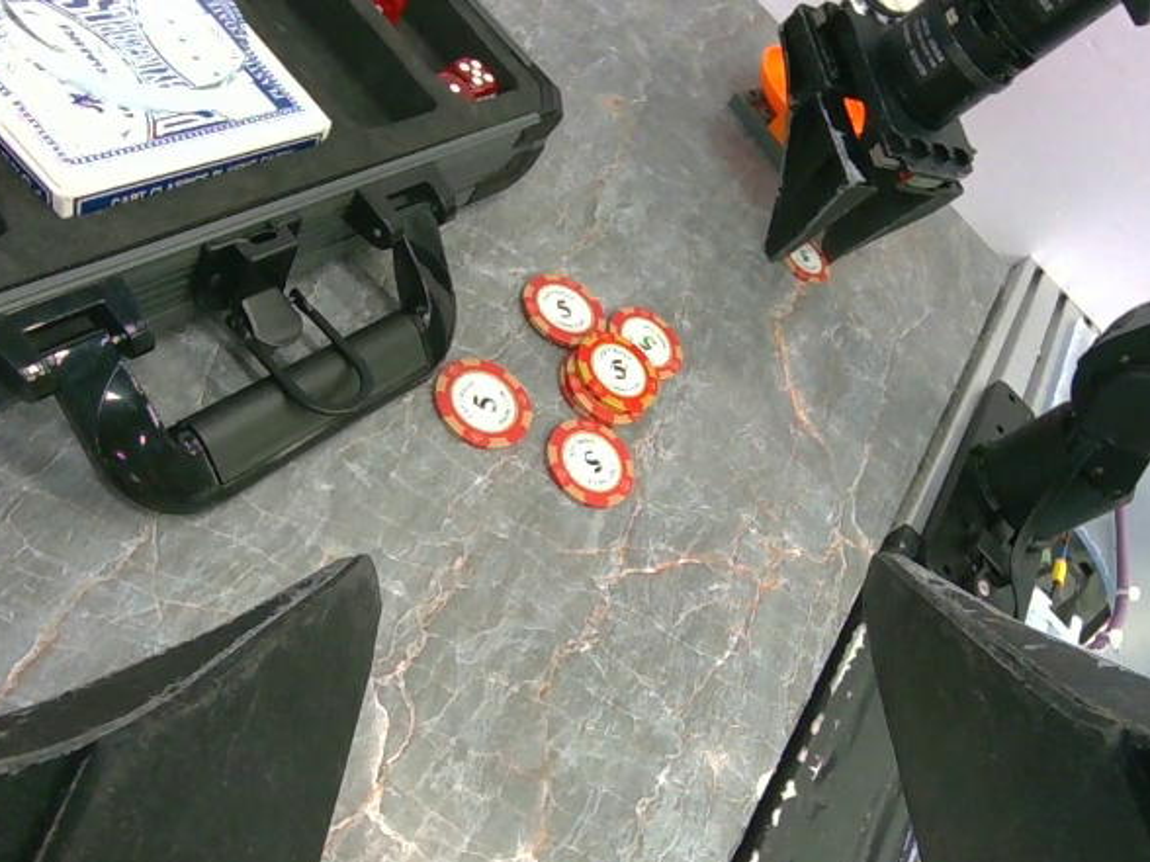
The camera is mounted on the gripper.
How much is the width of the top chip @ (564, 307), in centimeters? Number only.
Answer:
3.5
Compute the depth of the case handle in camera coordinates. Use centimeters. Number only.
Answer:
23.6
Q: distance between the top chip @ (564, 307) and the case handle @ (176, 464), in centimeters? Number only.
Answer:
18.3
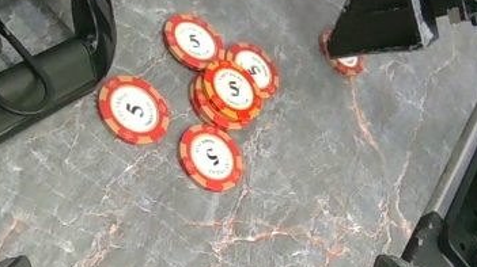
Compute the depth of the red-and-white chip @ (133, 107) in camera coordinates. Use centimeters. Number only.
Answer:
30.6
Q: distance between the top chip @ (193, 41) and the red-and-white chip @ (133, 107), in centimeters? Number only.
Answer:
6.7
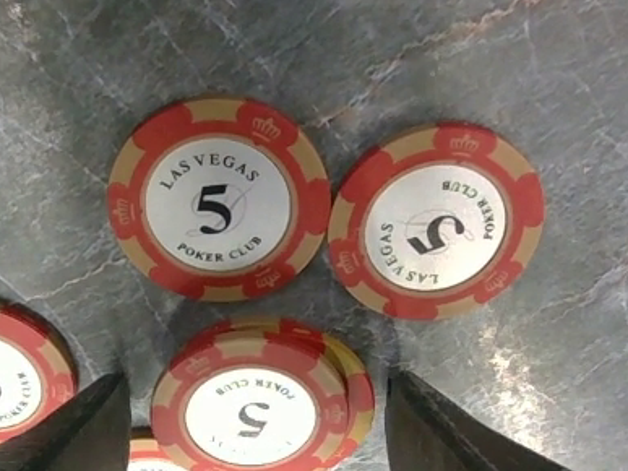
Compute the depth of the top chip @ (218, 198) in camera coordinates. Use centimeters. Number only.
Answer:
12.5
